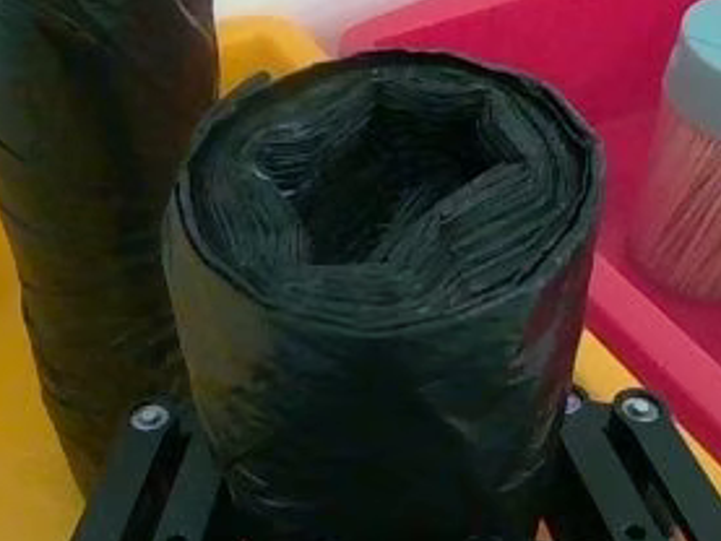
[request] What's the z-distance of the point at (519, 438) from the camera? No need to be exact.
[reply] 0.12m
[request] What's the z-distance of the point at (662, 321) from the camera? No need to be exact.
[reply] 0.22m
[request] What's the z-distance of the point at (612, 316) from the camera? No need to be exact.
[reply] 0.22m
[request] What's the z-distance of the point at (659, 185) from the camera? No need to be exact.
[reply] 0.31m
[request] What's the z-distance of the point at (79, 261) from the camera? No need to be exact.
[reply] 0.20m
